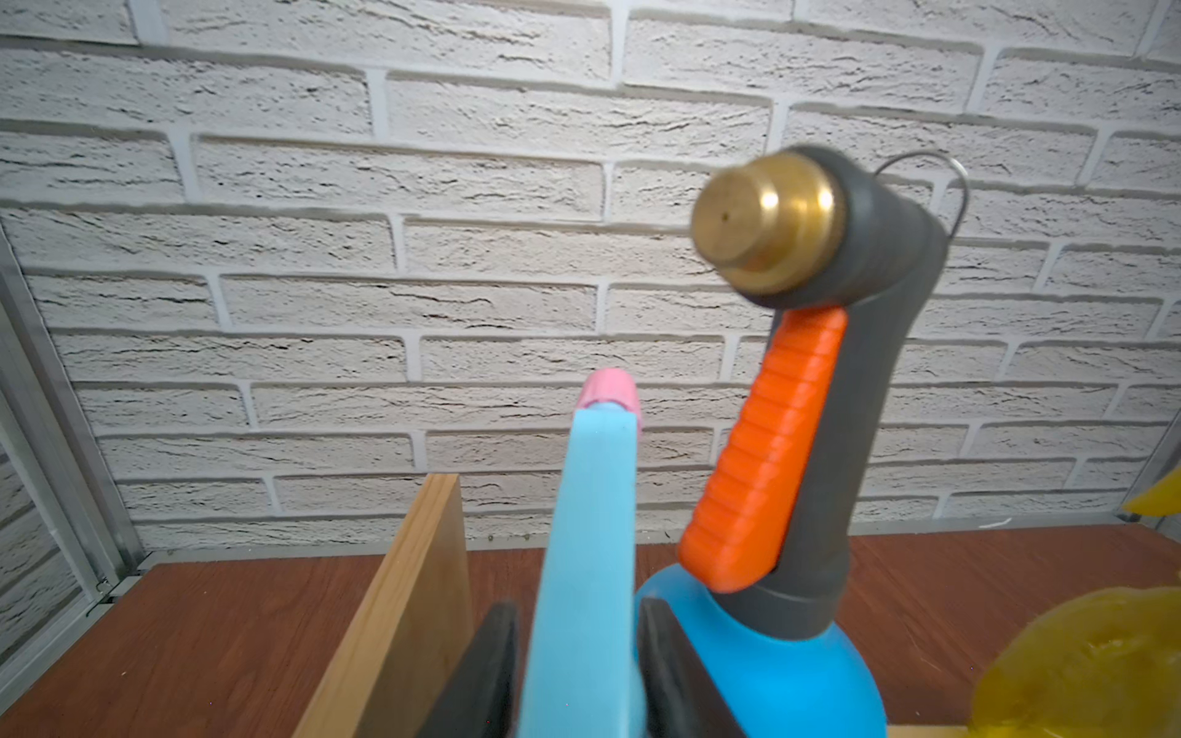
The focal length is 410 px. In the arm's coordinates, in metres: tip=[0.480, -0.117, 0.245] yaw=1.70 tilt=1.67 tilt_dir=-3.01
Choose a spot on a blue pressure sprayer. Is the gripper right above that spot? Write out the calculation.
Blue pressure sprayer: pixel (727, 654)
Going straight down, the gripper lands at: (581, 615)
Offset right in the image ≈ 0.044 m
Offset up in the image ≈ 0.013 m (measured in the arm's xy plane; from this camera angle, the point appears below the landing spot)
Image right, in the arm's axes = (cos(yaw), sin(yaw)) = (cos(1.70), sin(1.70)) = (-0.129, 0.992)
Image up, in the arm's axes = (-sin(yaw), cos(yaw)) = (-0.992, -0.129)
Move = offset right × image right + offset up × image up = 0.044 × (-0.129, 0.992) + 0.013 × (-0.992, -0.129) = (-0.019, 0.042) m
Target = tip + move = (0.480, -0.117) + (-0.019, 0.042) = (0.461, -0.075) m
Distance to move = √((-0.019)² + 0.042²) = 0.046 m
Lined up (within 0.02 m)? 0.046 ≥ 0.02, so no
